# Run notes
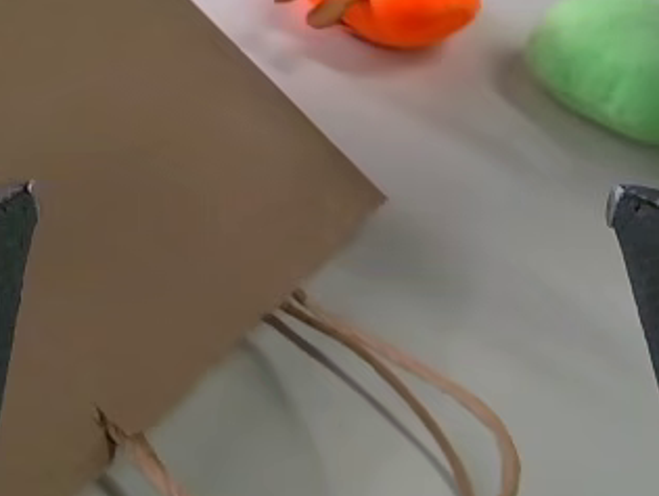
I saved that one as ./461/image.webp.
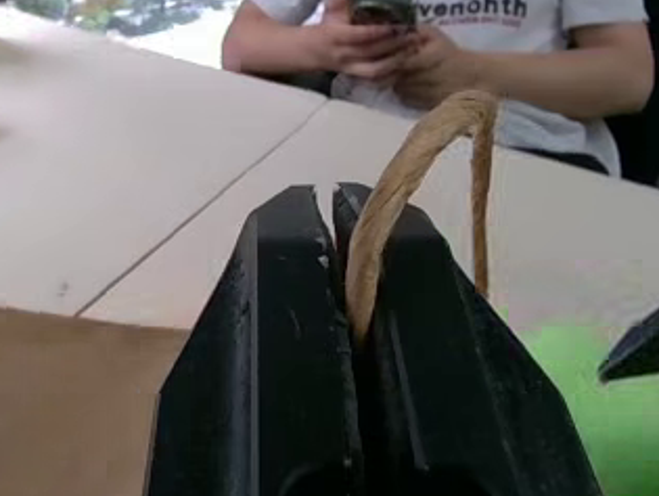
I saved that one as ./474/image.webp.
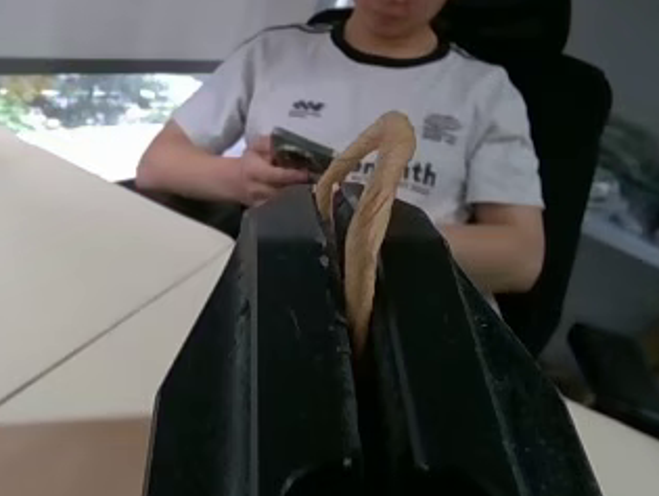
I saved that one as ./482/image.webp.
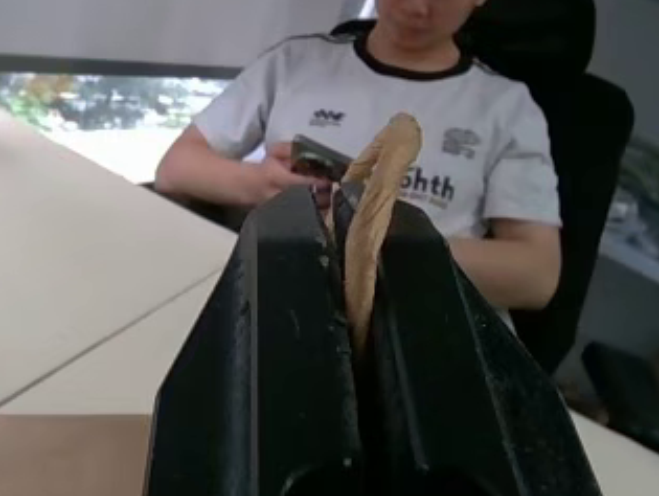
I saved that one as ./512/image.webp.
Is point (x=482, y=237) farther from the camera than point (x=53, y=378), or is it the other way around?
Point (x=482, y=237).
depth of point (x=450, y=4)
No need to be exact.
About 115 cm.
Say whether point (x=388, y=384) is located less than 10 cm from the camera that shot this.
Yes.
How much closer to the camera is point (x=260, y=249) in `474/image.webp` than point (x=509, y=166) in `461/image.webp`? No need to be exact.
28 cm.
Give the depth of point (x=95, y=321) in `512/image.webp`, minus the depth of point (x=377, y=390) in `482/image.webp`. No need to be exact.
45 cm.
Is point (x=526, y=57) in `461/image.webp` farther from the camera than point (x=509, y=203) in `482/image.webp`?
No.
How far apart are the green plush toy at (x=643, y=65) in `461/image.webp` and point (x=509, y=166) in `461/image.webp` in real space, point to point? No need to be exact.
About 7 cm.
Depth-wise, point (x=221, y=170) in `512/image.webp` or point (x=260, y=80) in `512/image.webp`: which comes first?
Point (x=221, y=170) in `512/image.webp`.
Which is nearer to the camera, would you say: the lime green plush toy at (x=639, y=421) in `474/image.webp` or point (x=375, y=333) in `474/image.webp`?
Point (x=375, y=333) in `474/image.webp`.
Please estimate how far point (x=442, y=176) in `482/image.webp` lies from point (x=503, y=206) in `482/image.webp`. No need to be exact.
About 9 cm.
